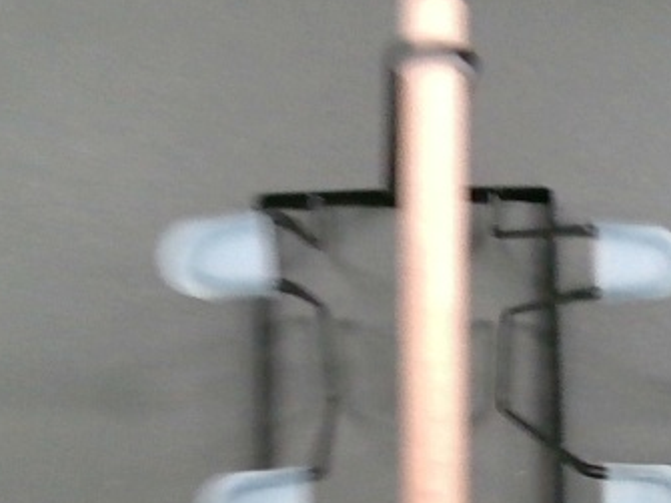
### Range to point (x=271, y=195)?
Roughly 0.363 metres.

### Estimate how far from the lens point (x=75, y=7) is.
Roughly 0.381 metres.

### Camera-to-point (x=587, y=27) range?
Roughly 0.366 metres.

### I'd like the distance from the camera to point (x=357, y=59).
Roughly 0.370 metres.

